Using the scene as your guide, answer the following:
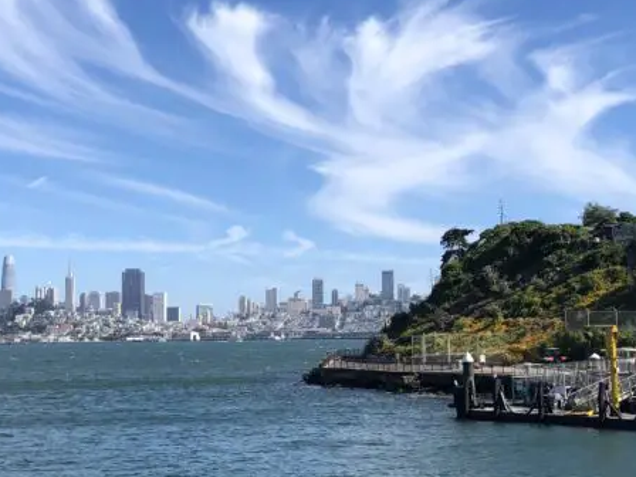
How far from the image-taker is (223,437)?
5171cm

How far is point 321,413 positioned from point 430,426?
11865 mm

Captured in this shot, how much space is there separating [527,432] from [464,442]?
4.95 meters

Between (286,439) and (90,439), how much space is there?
33.1ft

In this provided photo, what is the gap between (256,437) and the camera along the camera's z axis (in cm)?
5144

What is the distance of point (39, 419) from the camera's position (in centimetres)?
6405

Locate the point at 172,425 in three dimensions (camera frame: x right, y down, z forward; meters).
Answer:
(-8.48, 10.92, 59.01)

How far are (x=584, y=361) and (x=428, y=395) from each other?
12079 mm

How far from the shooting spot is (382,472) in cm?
3835

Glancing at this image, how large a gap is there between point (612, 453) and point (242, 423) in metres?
24.4

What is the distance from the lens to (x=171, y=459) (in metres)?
43.1

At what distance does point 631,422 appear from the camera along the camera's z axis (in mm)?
49424

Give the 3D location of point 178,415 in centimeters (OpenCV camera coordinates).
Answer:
(-911, 1155, 6596)

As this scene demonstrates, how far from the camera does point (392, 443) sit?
48.0 metres

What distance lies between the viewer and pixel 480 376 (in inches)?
2843

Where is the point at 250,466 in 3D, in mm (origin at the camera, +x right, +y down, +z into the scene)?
(-2710, 9160, 40652)

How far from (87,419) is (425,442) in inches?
993

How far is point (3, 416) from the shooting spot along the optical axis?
66.7 metres
